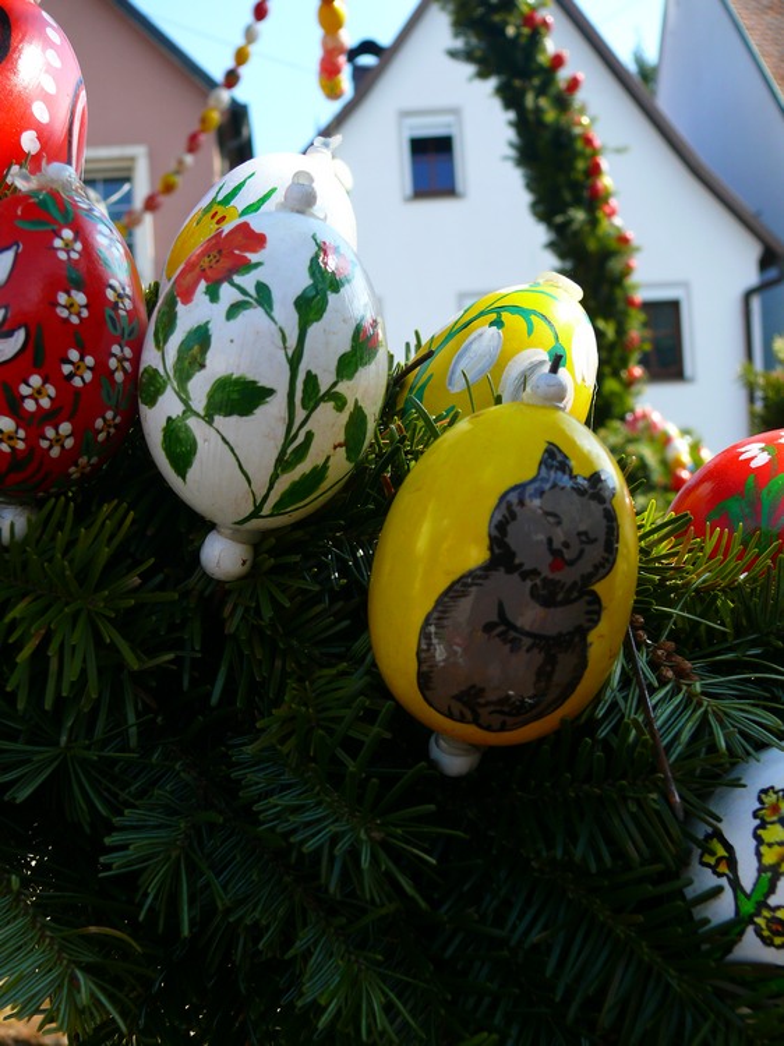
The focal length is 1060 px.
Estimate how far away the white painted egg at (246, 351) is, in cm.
23.4
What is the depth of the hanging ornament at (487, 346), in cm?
31.8
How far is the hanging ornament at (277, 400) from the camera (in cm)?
23.4
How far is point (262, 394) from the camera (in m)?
0.208
